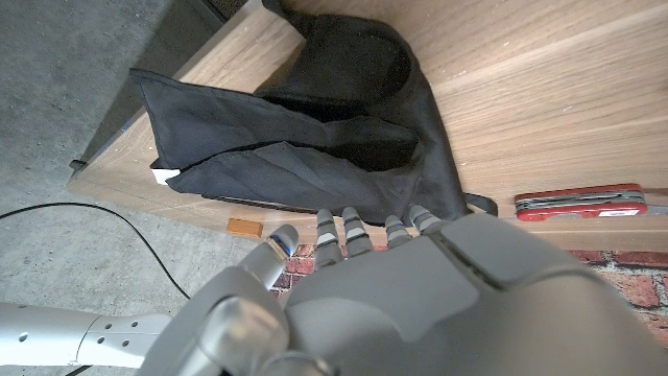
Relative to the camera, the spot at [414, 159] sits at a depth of 0.242 m.
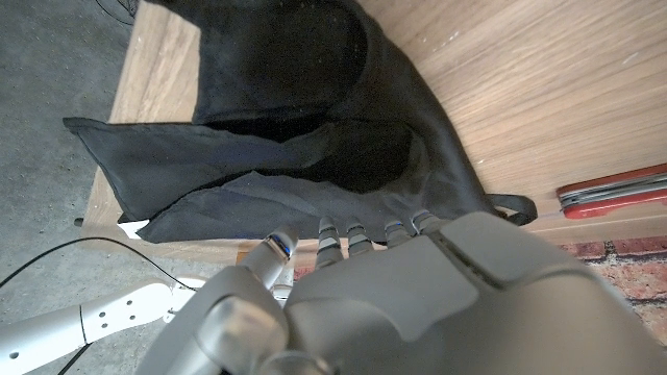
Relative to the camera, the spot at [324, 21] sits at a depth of 0.103 m.
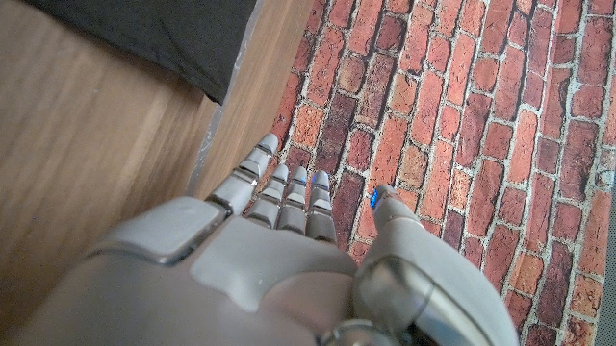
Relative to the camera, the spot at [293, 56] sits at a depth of 0.484 m.
